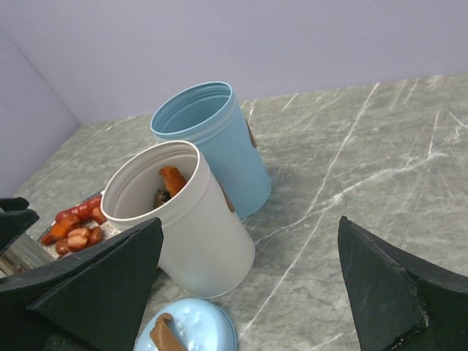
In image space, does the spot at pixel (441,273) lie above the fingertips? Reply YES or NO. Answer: NO.
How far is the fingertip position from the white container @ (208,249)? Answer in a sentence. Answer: Right now, the white container @ (208,249) is 174 mm from the gripper tips.
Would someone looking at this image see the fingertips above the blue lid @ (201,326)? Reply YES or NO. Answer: YES.
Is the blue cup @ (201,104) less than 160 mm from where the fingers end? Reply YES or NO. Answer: NO.
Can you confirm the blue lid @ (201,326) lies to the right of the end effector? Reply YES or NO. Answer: NO.
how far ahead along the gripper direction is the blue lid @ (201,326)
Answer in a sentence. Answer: Only counting the approach direction, the blue lid @ (201,326) is forward of the fingertip plane by 11 mm.
